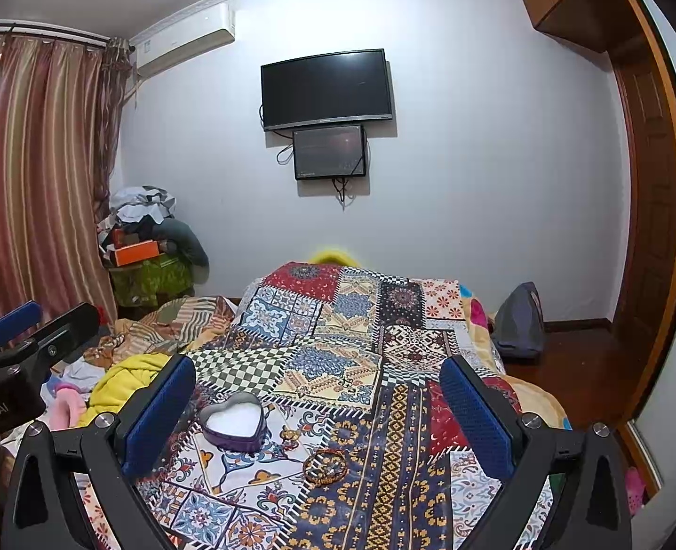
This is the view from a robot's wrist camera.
The depth of pixel <137, 158> is 1.7 m.
Measured point to point, pixel <270, 186> and pixel <169, 258> are 0.8 m apart.
The distance between the camera and pixel <262, 266> comes out to 1.8 m.
The distance between the lens and pixel <169, 258> is 1.6 m.
The actual distance between pixel <506, 317> and pixel <156, 84> is close to 2.9 m.
Between pixel <506, 317> and pixel <250, 257>, the greater distance from the camera belongs to pixel <250, 257>.
Along the camera's viewing axis, pixel <270, 186> is 1.7 m out.
